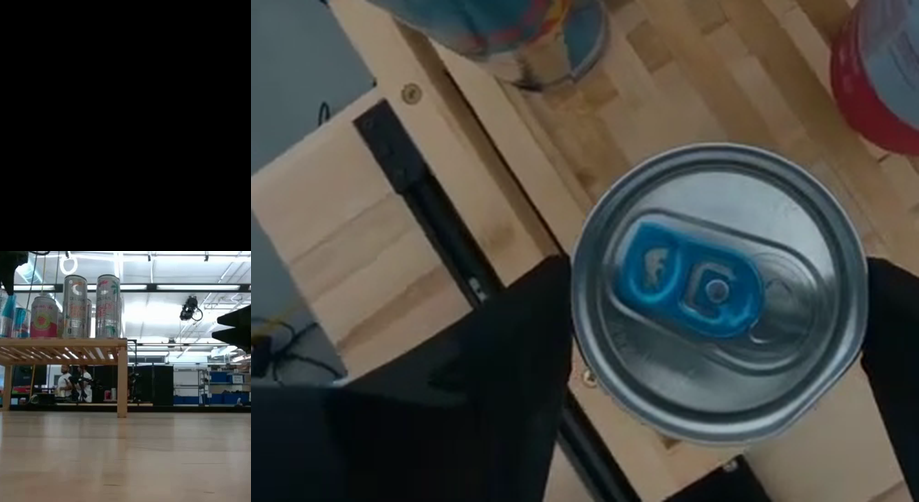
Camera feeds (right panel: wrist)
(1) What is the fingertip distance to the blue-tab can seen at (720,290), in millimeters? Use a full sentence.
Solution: The distance from the fingertips to the blue-tab can seen at (720,290) is 6 mm.
